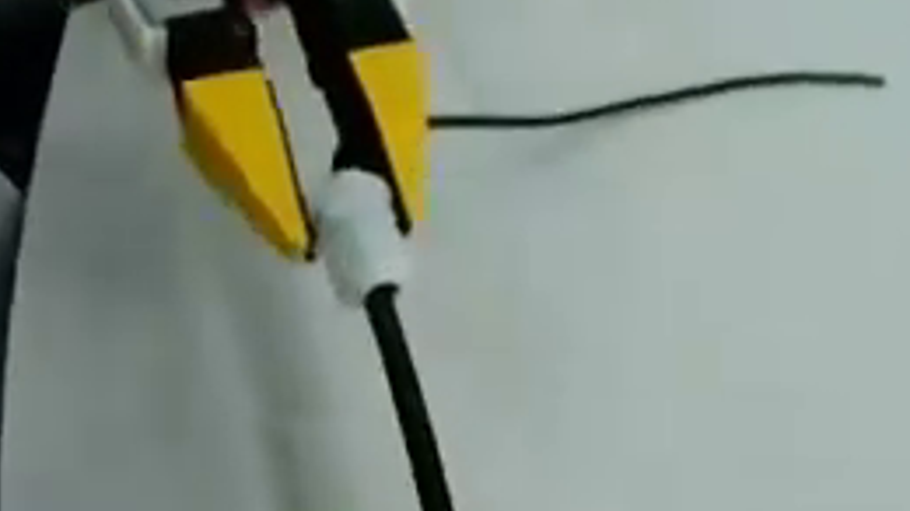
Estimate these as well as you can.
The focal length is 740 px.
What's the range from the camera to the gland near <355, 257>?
It's roughly 16.6 centimetres from the lens.
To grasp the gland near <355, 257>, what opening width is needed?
About 2.0 centimetres, judging by the image.
